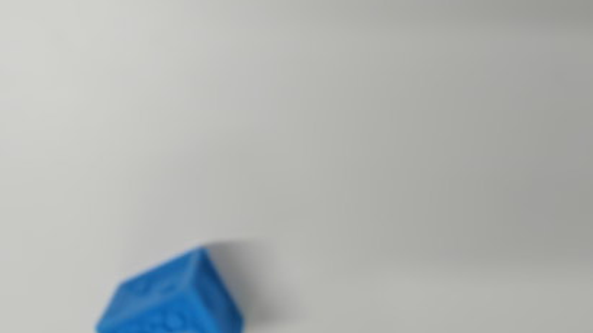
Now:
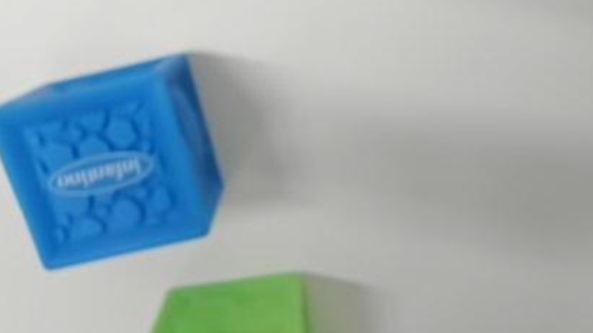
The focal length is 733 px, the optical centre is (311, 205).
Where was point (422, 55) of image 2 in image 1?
[352, 214]
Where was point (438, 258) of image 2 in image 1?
out of view
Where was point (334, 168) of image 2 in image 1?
[313, 294]
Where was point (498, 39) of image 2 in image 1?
[398, 195]
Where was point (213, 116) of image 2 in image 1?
[228, 279]
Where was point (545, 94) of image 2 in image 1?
[439, 221]
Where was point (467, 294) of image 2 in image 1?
out of view
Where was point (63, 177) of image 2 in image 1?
out of view
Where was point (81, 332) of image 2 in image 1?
out of view
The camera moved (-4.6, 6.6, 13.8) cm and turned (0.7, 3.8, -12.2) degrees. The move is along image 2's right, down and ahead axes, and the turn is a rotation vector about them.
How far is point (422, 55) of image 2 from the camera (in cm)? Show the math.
Same point in image 1: (352, 214)
Lens distortion: small
Corrected for the turn = (352, 214) rotated by (-0.7, -3.8, 12.2) degrees = (300, 226)
Shift in y = 226 - 55 = 171 px
Pixels from centre = 226 - 205 = 21 px
Depth = (focal length · move down - pixels from centre · move ahead) / shift = (733 · 6.6 - 21 · 13.8) / 171 = (4837.8 - 289.8) / 171 = 4548 / 171 = 26.6 cm
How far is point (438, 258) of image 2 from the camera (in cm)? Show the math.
Same point in image 1: out of view, so can't triangulate
Estimated depth ≈ 28.9 cm
